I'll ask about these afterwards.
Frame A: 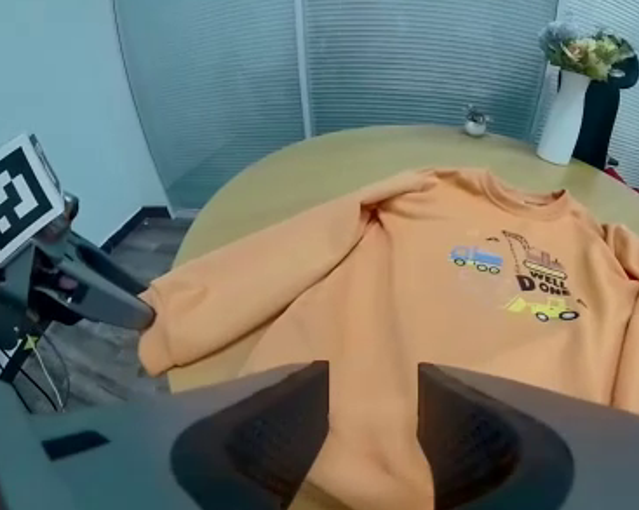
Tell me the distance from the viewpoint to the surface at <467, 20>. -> 70.3 cm
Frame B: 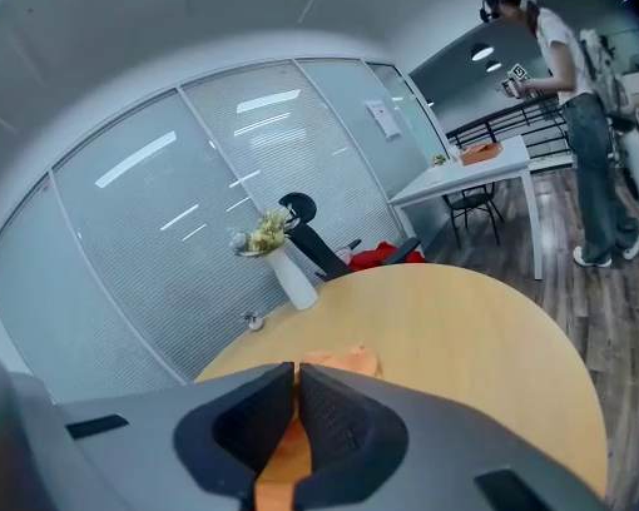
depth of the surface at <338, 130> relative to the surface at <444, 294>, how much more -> 120.1 cm
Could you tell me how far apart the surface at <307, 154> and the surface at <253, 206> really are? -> 61.1 cm
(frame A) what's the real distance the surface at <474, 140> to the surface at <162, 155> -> 169.0 cm
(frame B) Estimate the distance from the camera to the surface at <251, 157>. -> 118.1 cm
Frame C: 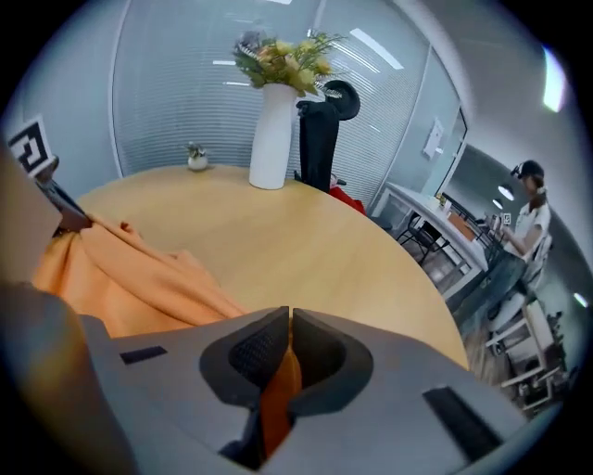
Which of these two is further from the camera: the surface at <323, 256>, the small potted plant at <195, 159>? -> the small potted plant at <195, 159>
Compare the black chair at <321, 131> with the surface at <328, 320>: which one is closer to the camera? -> the surface at <328, 320>
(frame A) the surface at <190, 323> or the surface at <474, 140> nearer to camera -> the surface at <190, 323>
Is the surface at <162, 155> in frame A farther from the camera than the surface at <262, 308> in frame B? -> yes
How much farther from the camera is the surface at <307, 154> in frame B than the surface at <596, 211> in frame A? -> 107.5 cm
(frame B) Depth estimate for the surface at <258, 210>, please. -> 119.0 cm
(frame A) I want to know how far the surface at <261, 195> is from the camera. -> 42.9 cm
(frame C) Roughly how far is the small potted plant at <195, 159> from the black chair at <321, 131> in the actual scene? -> 39.1 cm
